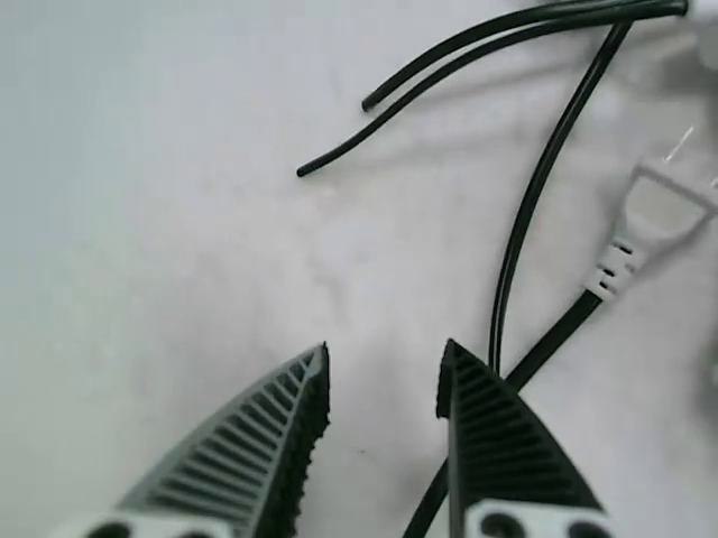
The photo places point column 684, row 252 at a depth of 0.141 m.
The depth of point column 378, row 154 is 0.192 m.
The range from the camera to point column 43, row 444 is 0.227 m.
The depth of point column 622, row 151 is 0.155 m.
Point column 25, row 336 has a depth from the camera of 0.253 m.
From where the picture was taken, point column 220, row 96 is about 0.236 m away.
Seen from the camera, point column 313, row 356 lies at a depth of 0.123 m.
